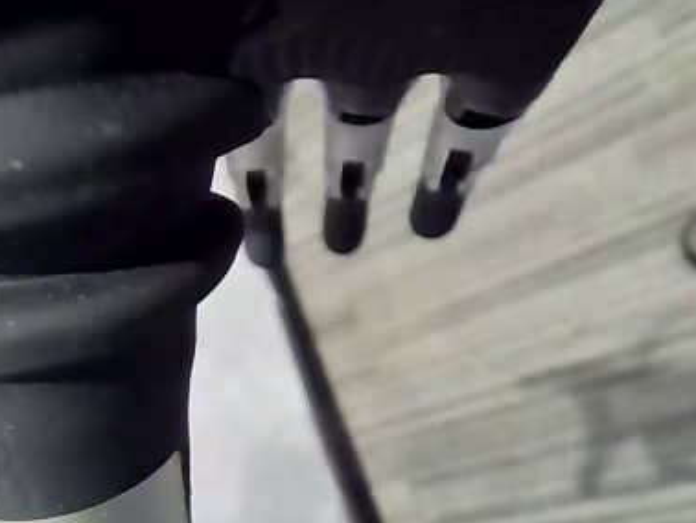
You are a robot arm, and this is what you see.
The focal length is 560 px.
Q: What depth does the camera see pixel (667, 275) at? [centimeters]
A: 54.4 centimeters.
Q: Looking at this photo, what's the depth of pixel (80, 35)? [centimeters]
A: 4.4 centimeters.
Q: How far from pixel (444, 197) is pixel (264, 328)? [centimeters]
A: 51.0 centimeters.
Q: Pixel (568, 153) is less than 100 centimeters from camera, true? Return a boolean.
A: True
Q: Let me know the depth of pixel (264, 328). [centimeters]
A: 66.0 centimeters.
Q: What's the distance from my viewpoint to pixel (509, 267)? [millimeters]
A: 616 millimeters.
